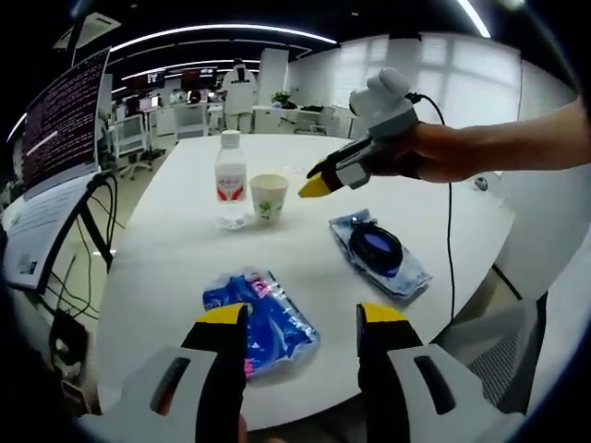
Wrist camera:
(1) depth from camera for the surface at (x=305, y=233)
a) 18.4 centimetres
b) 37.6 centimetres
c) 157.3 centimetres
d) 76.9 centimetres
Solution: b) 37.6 centimetres
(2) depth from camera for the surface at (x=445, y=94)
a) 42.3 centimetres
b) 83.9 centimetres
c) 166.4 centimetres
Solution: c) 166.4 centimetres
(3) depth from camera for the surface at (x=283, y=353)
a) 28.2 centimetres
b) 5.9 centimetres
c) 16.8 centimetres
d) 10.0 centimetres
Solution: c) 16.8 centimetres
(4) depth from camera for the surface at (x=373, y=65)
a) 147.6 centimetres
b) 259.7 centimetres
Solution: b) 259.7 centimetres
